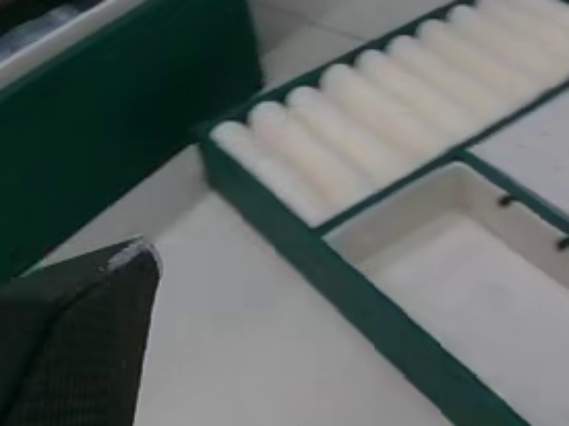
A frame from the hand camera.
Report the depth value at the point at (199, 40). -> 0.271 metres
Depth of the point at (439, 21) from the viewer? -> 0.300 metres
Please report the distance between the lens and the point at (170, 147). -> 0.283 metres
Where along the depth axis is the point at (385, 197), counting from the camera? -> 0.234 metres
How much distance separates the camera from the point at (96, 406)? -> 0.079 metres
